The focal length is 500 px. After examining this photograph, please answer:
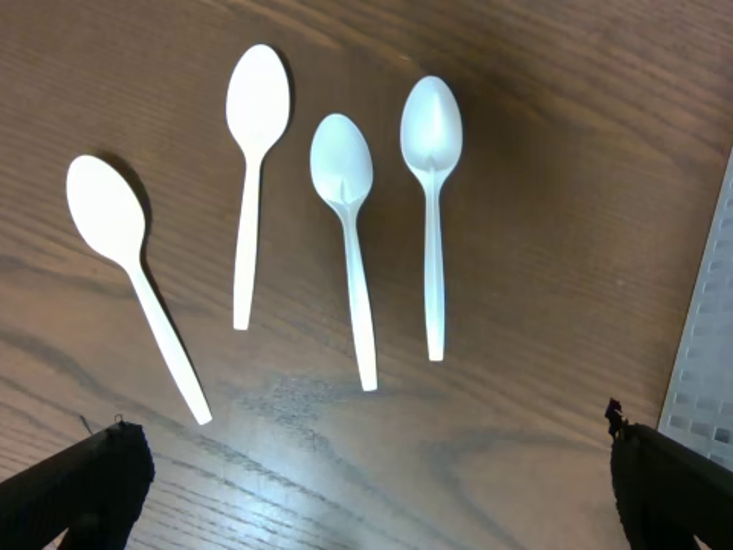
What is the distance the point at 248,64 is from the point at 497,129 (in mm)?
157

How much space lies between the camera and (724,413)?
0.778 feet

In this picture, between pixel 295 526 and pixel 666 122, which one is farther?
pixel 666 122

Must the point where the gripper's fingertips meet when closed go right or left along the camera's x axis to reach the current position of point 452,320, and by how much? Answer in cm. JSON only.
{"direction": "right", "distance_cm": 5.1}

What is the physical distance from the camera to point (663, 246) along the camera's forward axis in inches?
11.94

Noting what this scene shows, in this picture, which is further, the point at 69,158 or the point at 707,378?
the point at 69,158

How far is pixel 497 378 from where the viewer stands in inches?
11.53

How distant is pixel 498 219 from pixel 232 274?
163 mm

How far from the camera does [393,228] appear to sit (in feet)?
0.984

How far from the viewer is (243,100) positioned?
0.980 ft

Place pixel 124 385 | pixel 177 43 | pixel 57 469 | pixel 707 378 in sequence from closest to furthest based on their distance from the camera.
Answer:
1. pixel 57 469
2. pixel 707 378
3. pixel 124 385
4. pixel 177 43

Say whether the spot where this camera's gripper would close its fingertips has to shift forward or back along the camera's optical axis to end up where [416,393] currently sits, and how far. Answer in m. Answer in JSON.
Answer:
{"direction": "forward", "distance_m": 0.196}

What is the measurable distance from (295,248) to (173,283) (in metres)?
0.075

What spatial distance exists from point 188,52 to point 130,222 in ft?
0.368

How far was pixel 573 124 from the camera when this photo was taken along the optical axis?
309mm

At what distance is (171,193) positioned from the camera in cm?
29.9

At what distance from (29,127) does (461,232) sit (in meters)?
0.269

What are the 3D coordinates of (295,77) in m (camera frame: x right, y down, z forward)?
(-0.044, -0.123, 0.308)

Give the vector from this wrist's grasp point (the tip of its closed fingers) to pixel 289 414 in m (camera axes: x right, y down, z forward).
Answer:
(-0.045, 0.047, 0.193)

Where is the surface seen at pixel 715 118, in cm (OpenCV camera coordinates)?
(22.5, -10.1, 31.3)

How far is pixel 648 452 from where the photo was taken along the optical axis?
8.1 cm

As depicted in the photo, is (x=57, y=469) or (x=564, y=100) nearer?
(x=57, y=469)

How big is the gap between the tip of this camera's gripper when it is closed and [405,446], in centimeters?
20.5

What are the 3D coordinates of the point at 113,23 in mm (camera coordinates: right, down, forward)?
(-157, -156, 309)

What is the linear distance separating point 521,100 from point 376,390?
0.201 metres

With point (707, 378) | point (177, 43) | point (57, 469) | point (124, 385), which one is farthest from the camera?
point (177, 43)

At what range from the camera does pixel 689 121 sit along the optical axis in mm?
312
